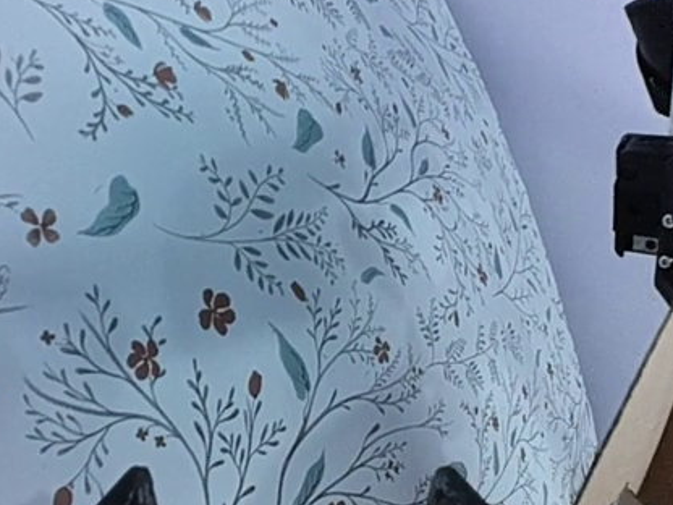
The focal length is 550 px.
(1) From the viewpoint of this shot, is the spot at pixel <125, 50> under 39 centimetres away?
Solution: yep
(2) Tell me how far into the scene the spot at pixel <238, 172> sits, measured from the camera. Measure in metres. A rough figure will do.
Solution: 0.22 metres
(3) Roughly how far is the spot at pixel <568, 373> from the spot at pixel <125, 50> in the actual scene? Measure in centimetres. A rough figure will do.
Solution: 55 centimetres
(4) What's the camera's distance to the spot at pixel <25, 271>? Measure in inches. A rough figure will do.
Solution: 5 inches
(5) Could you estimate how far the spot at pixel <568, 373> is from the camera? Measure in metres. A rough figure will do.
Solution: 0.57 metres
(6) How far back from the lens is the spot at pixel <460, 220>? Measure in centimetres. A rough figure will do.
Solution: 42 centimetres
